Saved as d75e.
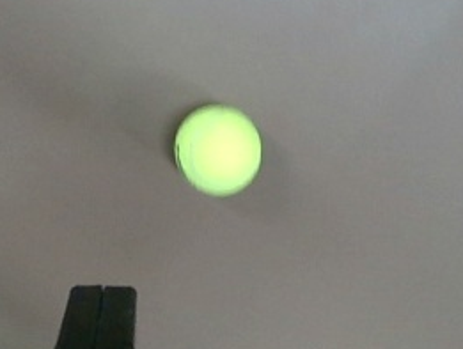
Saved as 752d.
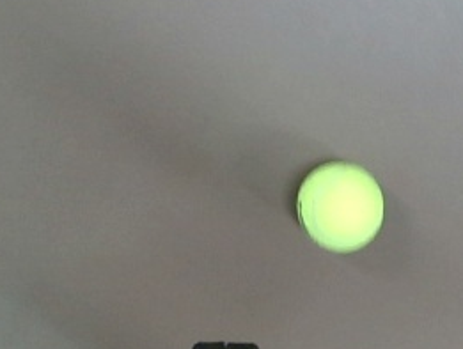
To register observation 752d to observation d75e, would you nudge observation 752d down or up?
up
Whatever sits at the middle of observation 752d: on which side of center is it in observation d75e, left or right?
left
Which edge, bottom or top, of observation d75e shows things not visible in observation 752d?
bottom
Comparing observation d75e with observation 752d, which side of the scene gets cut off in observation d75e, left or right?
left
